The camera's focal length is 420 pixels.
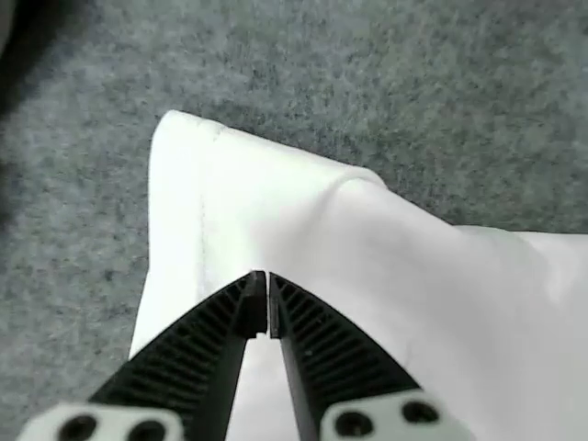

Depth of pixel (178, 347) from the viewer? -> 9.4cm
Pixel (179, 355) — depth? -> 9.2cm
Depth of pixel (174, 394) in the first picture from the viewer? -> 8.2cm
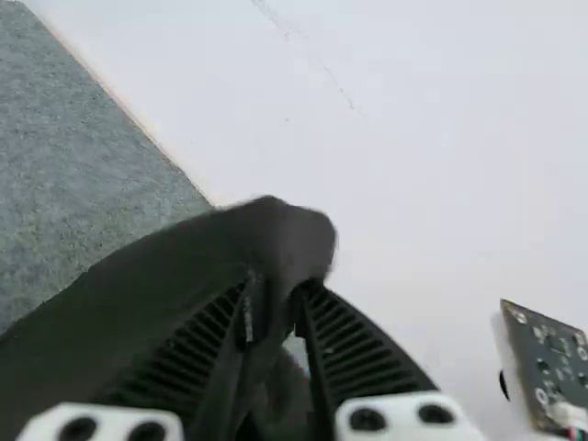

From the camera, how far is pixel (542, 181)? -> 44.8cm
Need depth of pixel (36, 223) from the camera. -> 42.4cm
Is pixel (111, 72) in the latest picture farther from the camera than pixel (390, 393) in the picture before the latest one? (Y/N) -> Y
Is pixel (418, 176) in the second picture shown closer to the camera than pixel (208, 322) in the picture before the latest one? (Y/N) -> N
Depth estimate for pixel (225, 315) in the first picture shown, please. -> 10.4cm
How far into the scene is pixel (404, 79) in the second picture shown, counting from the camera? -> 46.5cm
